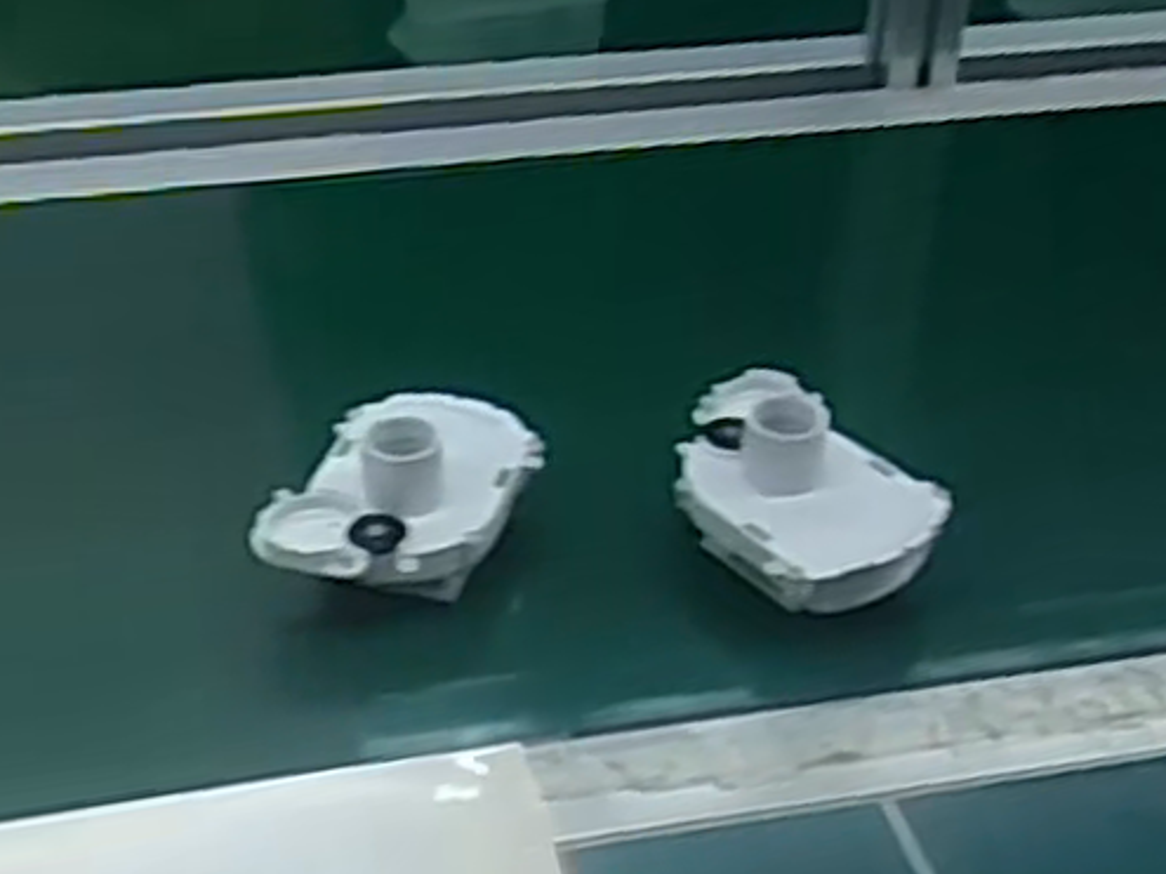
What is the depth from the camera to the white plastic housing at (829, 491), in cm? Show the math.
Opposite edges: (692, 411), (913, 579)
True span across the view ≈ 9.6 cm
Span in pixels = √((913 − 692)² + (579 − 411)²) = 278 px
Focal length ≈ 1680 px
Depth = focal length × true span / span in pixels = 1680 × 9.6 / 278 = 58.0 cm
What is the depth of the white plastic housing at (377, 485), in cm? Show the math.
Opposite edges: (250, 549), (542, 442)
True span across the view ≈ 10.8 cm
Span in pixels = √((542 − 250)² + (549 − 442)²) = 311 px
Depth = focal length × true span / span in pixels = 1680 × 10.8 / 311 = 58.3 cm
